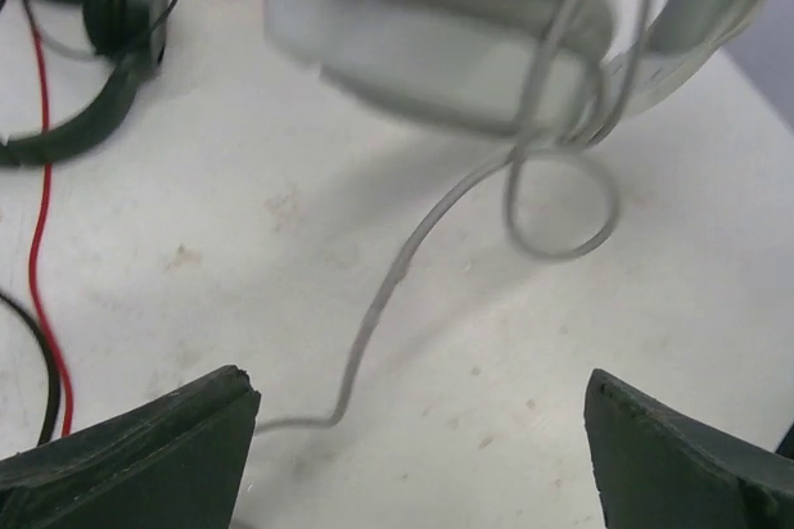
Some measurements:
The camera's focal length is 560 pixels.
Q1. What's the depth of the black headphones in this frame? No need to be exact.
A1. approx. 305 mm

Q2. gripper to the black headphones: go left or go right?
A2. left

